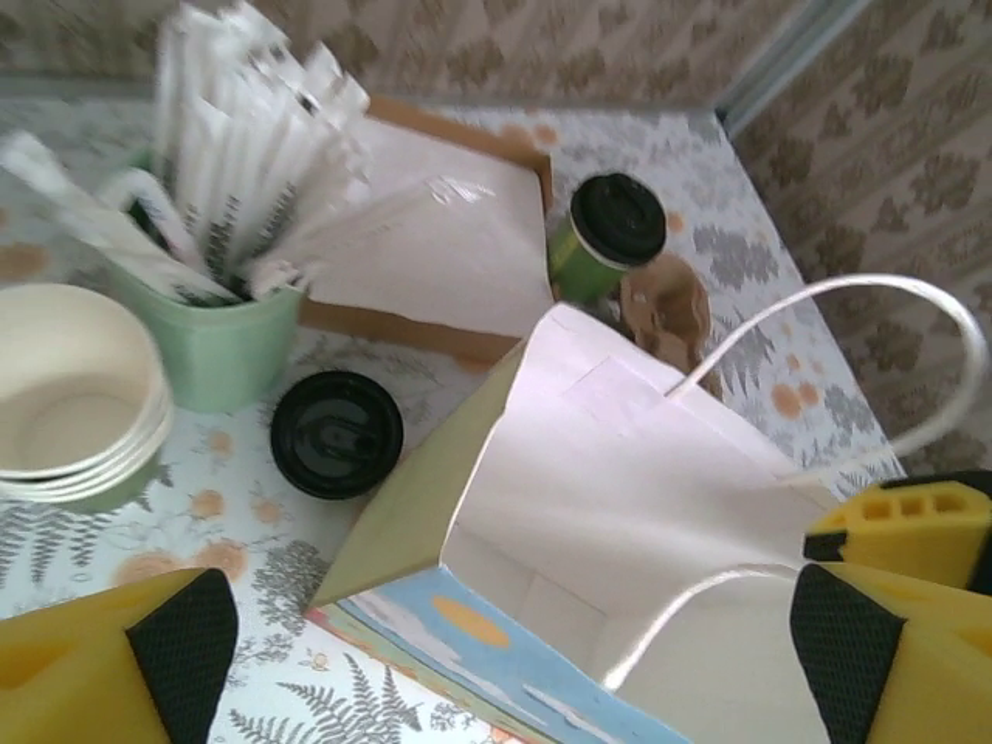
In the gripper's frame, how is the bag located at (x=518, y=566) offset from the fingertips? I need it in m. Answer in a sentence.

It's 0.010 m right, 0.257 m down and 0.276 m forward.

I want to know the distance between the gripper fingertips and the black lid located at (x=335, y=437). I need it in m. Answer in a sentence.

That's about 0.360 m.

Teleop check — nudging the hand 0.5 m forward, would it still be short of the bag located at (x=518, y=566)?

no

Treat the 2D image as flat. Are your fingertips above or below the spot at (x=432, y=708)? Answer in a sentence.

The fingertips appear above the spot at (x=432, y=708) in the 2D image.

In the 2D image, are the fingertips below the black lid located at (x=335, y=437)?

Yes.

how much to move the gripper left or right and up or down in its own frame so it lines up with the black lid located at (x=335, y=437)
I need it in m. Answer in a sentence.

Go 0.122 m left and 0.159 m down.

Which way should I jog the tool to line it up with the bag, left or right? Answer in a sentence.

I'd say right.

